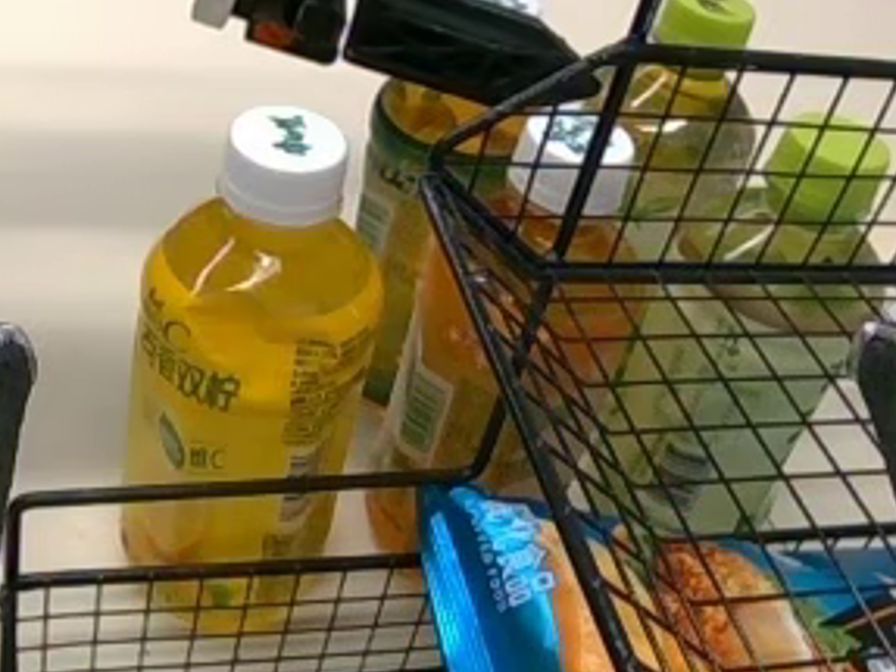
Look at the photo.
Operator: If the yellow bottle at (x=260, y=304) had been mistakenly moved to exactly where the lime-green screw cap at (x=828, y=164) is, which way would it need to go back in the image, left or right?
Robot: left
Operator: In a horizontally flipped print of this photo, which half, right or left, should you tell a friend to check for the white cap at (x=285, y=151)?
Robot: right
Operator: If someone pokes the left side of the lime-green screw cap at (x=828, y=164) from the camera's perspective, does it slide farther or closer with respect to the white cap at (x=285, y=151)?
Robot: farther
